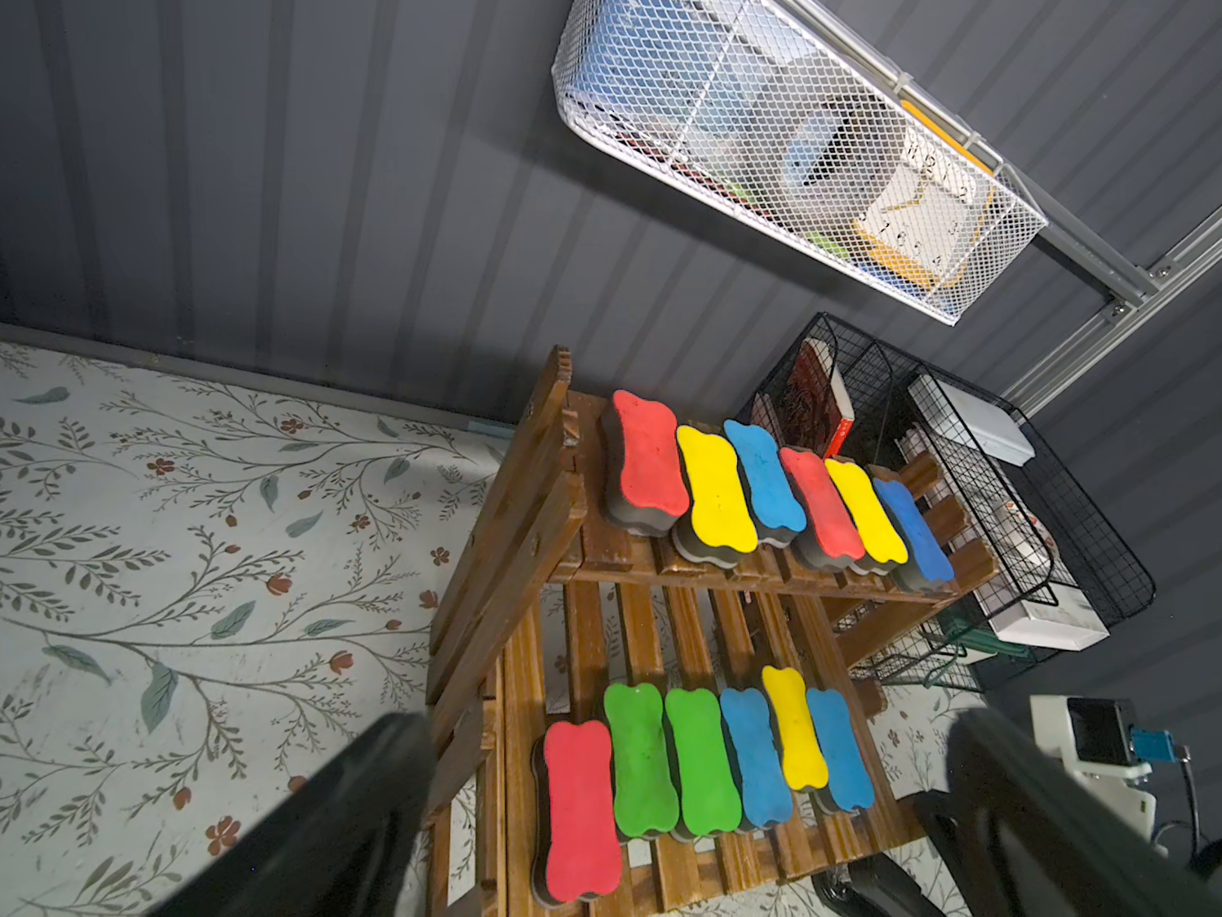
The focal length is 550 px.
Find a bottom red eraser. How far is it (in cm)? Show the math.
Position in the image: (585, 850)
Endpoints: (548, 812), (613, 812)
Apparent size = 613 - 548 = 65 px
True size ≈ 3.1 cm
Depth = focal length · true size / apparent size = 550 · 3.1 / 65 = 26.2 cm
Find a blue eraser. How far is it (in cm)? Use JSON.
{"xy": [743, 704], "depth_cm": 34.6}
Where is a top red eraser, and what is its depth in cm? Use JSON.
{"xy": [650, 465], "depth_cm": 25.9}
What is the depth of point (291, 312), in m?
0.502
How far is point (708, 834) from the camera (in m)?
0.291
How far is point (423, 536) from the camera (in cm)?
49.1
